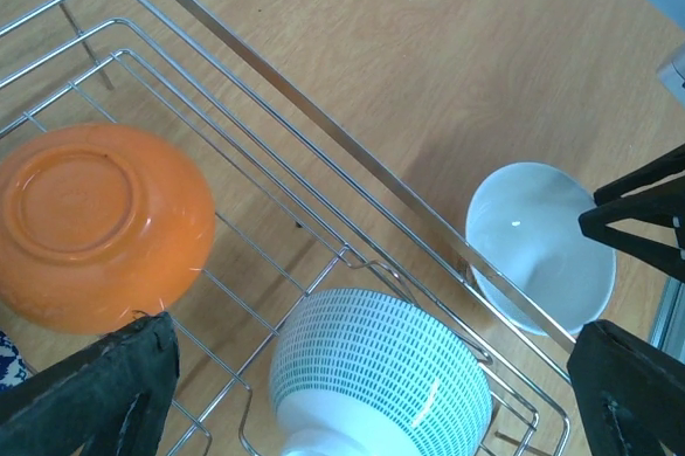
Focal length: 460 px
From which side should air be blown at the orange bowl at (x=108, y=221) to move it away from the photo's middle, left or right?
Right
Compared with the left side of the image, does the right side show less or more of the orange bowl at (x=108, y=221)?
Less
